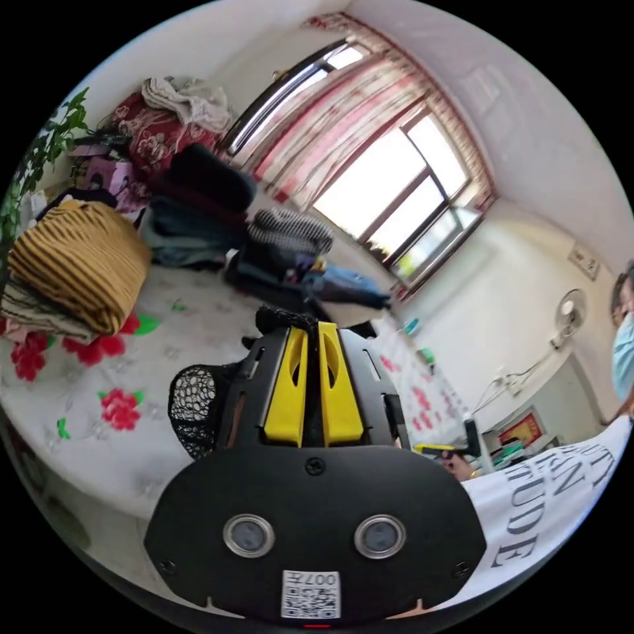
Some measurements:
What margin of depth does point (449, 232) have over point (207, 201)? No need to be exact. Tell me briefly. 2.0 metres, approximately.
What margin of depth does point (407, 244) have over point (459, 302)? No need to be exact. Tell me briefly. 0.5 metres, approximately.
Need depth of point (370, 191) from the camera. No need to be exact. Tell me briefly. About 2.1 metres.
